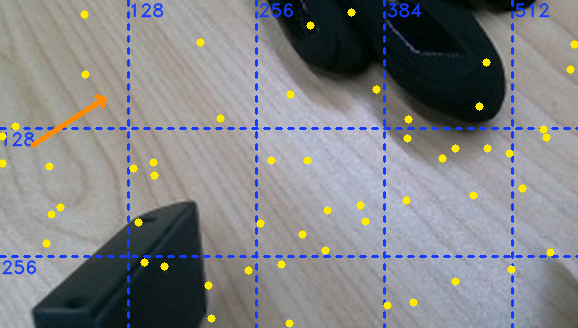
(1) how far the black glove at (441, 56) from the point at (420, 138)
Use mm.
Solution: roughly 20 millimeters
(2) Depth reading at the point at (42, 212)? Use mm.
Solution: roughly 119 millimeters
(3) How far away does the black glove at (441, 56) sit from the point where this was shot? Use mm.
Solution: roughly 115 millimeters
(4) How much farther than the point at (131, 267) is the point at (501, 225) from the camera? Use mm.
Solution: roughly 37 millimeters
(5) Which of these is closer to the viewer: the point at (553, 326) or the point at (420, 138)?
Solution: the point at (553, 326)
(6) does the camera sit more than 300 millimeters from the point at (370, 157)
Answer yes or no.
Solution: no
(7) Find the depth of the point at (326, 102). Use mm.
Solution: roughly 129 millimeters
